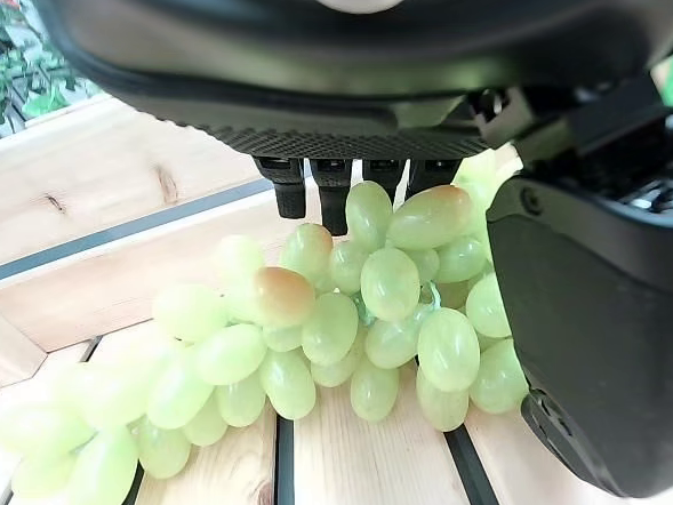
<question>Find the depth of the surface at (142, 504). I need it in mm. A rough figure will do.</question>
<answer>145</answer>
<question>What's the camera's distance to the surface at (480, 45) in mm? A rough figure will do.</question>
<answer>45</answer>
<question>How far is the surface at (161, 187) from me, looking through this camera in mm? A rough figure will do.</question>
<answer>213</answer>
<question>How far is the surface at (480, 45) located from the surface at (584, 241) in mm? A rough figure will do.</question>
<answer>32</answer>
